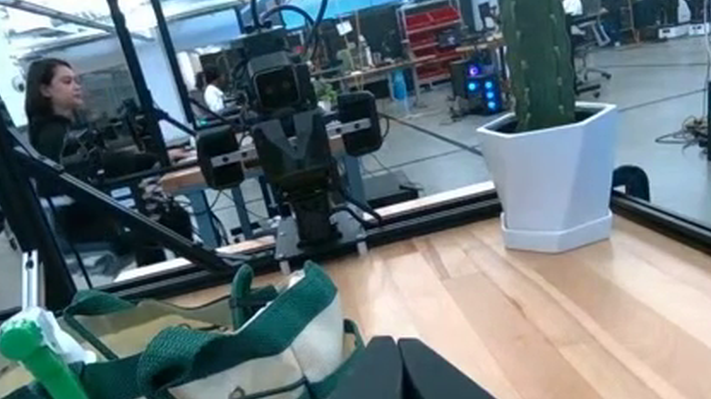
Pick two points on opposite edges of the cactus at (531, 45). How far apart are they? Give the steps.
Real span ≈ 6.2 cm
Edge pixels: (507, 48), (570, 41)
Span in pixels = √((570 − 507)² + (48 − 41)²) = 63 px
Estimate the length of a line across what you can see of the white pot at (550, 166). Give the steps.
Real span ≈ 13.3 cm
Edge pixels: (548, 129), (568, 249)
Span in pixels = √((568 − 548)² + (249 − 129)²) = 122 px
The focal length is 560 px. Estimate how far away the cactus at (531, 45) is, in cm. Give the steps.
Distance from the camera = focal length × real span ÷ span in pixels = 560 × 6.2 ÷ 63 = 55.1 cm
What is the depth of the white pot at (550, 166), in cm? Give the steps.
Distance from the camera = focal length × real span ÷ span in pixels = 560 × 13.3 ÷ 122 = 61.0 cm
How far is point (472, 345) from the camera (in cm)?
47.0
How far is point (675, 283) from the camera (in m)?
0.485
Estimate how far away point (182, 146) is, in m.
2.306
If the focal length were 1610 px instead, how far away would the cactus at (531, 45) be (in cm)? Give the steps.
Distance from the camera = focal length × real span ÷ span in pixels = 1610 × 6.2 ÷ 63 = 158.4 cm
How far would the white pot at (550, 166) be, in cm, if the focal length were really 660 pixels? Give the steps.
Distance from the camera = focal length × real span ÷ span in pixels = 660 × 13.3 ÷ 122 = 72.0 cm
